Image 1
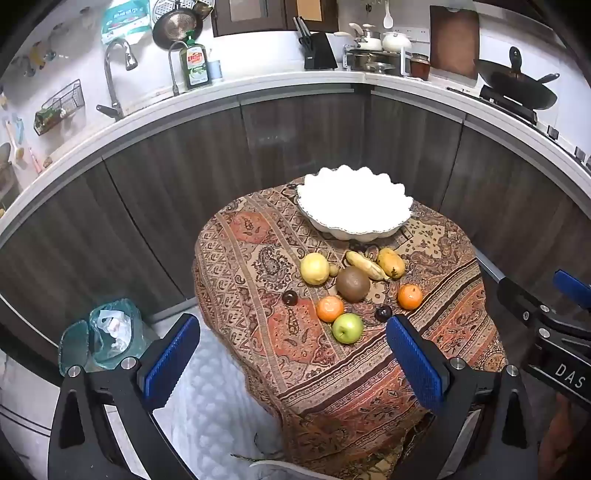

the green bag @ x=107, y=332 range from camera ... 630 millimetres.
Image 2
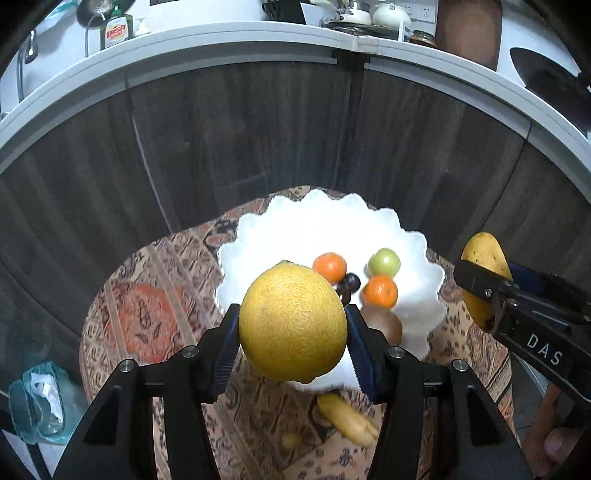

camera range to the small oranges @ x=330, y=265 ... 287 millimetres.
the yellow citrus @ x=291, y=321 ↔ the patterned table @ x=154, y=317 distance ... 267 millimetres.
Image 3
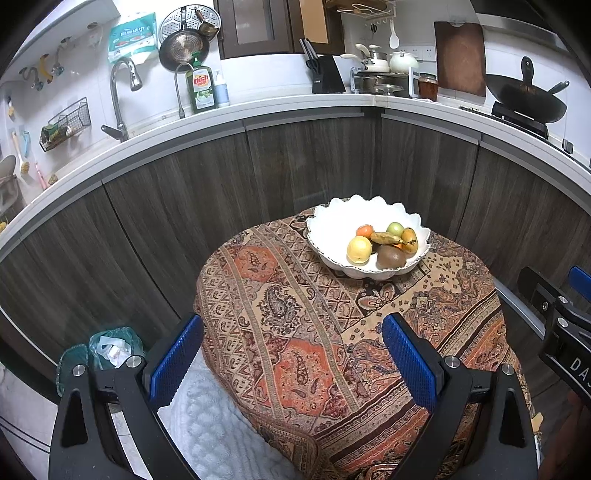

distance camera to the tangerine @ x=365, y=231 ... 511 millimetres.
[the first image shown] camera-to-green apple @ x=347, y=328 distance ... 320 millimetres.
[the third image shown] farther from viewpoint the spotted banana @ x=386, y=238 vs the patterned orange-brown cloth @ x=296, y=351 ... The spotted banana.
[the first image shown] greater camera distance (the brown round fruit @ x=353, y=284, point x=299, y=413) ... The brown round fruit @ x=353, y=284.
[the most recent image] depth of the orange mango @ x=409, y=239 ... 440 millimetres.
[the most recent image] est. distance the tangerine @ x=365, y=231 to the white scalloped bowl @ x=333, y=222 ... 92 millimetres.
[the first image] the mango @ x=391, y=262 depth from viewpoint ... 410 millimetres.
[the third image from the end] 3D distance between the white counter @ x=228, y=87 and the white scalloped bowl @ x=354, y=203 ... 455 millimetres.
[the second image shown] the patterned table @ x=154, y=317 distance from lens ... 264 millimetres.
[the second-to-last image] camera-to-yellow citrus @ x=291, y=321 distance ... 87 millimetres.
